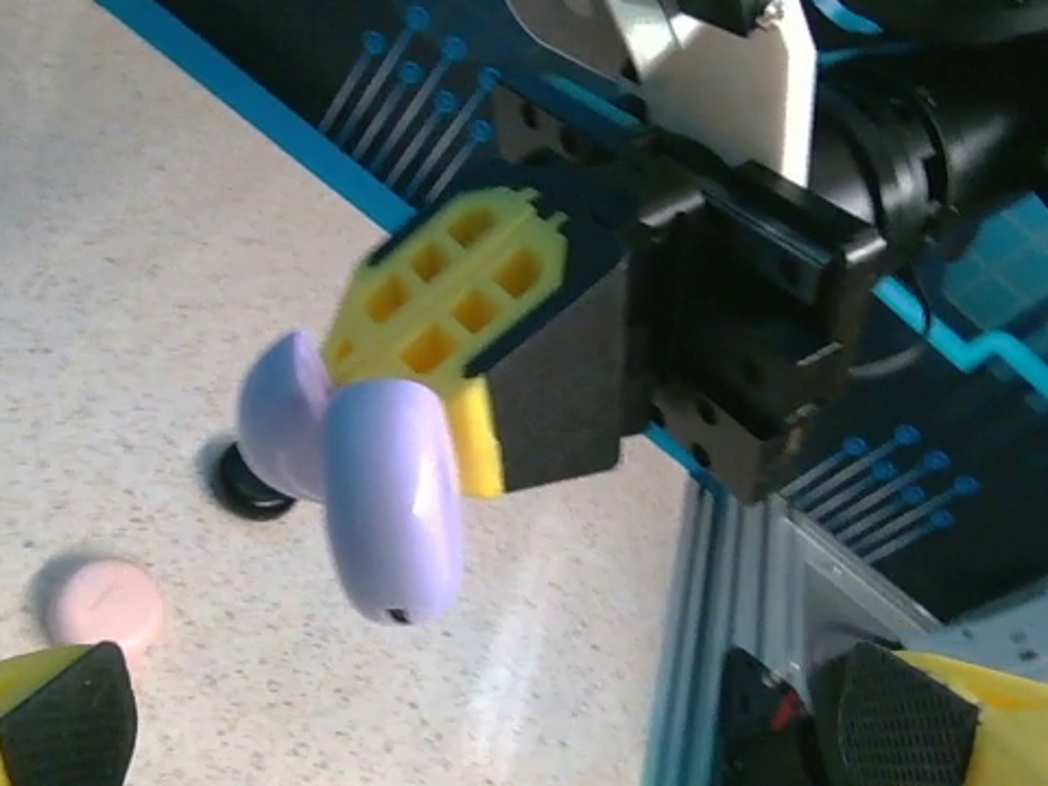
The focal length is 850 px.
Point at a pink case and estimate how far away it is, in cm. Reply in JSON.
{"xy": [101, 608], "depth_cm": 37.1}
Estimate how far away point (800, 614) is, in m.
0.703
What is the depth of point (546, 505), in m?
0.607
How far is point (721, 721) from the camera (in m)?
0.574
